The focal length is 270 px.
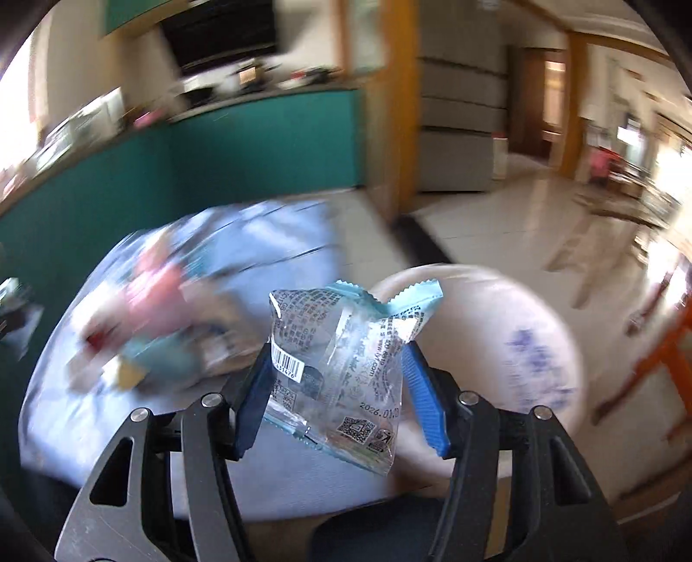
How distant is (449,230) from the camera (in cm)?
139.8

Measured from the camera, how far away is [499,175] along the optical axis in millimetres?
2185

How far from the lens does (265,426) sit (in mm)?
190

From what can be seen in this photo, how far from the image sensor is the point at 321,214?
48.1 centimetres

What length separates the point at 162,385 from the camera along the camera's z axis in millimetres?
214

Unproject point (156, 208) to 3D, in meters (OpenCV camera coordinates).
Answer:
(-1.057, -0.408, 1.205)

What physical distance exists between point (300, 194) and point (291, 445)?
179.7cm

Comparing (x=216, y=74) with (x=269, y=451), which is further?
(x=216, y=74)

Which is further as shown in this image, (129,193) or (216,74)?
(216,74)

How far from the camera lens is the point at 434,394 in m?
0.078

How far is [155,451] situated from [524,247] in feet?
5.351

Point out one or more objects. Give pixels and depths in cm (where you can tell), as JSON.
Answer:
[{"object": "white trash bin", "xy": [498, 329], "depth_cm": 35.5}, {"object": "clear wrapper", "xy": [342, 368]}]

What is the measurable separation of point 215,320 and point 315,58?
2224mm

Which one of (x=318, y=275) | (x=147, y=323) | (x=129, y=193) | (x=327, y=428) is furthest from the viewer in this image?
(x=129, y=193)

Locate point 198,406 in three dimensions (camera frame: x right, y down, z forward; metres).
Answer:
(-0.043, 0.037, 0.064)

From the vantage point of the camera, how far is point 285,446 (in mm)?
178

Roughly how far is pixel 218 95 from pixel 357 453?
235.0 cm

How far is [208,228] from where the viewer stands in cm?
46.2
